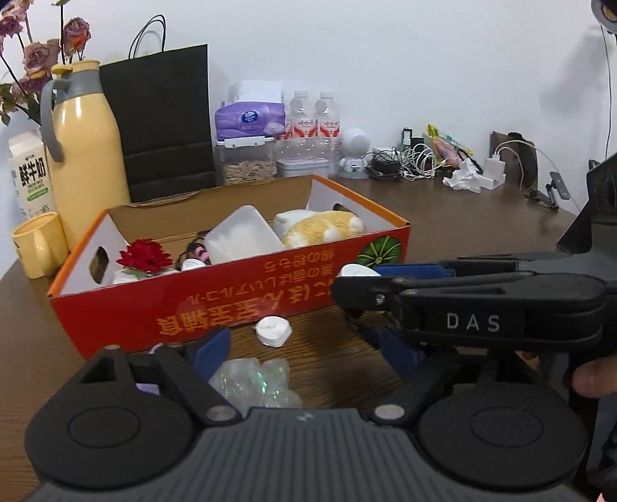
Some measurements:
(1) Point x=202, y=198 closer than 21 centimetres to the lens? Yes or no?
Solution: no
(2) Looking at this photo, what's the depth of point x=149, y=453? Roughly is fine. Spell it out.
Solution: four centimetres
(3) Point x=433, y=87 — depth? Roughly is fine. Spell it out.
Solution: seventy-five centimetres
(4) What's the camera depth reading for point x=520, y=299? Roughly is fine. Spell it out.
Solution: eight centimetres
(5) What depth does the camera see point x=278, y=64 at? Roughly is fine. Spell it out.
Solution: fifty-eight centimetres
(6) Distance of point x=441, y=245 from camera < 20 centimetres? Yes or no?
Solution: no
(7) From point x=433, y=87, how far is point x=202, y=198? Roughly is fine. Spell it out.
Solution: eighty-two centimetres
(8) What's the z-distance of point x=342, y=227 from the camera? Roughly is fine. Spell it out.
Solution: thirty centimetres
